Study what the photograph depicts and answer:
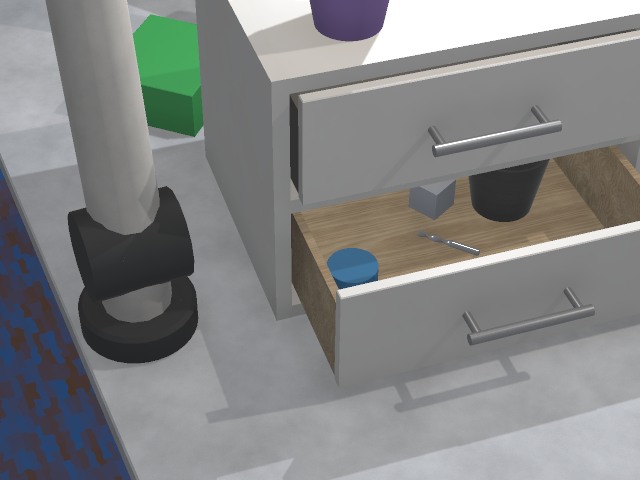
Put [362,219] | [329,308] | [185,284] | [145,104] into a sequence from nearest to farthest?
[329,308], [185,284], [362,219], [145,104]

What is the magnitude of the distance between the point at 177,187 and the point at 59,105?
0.700 feet

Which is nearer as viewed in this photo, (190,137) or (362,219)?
(362,219)

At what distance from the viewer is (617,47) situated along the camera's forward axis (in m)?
1.190

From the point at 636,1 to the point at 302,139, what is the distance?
1.103ft

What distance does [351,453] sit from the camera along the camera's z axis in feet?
3.845

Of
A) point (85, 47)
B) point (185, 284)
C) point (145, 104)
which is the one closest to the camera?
point (85, 47)

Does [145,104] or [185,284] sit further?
[145,104]

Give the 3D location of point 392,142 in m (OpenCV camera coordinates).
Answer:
(0.065, -0.087, 1.176)

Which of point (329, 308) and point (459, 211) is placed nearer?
point (329, 308)

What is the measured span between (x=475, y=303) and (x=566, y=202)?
10.31 inches

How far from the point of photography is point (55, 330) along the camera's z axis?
241.4cm

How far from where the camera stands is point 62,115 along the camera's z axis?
1543 millimetres

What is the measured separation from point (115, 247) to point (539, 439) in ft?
1.366

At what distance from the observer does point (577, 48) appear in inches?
46.34

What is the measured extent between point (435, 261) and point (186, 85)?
367 mm

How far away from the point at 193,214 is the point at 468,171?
0.323 m

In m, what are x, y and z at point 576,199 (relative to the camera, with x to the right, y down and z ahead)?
(0.273, -0.043, 1.405)

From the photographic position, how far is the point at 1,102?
1561mm

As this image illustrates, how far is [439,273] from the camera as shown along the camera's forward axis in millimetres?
1154

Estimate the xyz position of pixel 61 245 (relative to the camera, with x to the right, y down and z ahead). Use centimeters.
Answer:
(-26.9, 0.6, 137.4)

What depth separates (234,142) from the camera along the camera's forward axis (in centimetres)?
131.0

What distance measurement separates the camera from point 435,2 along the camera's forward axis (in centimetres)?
120.0
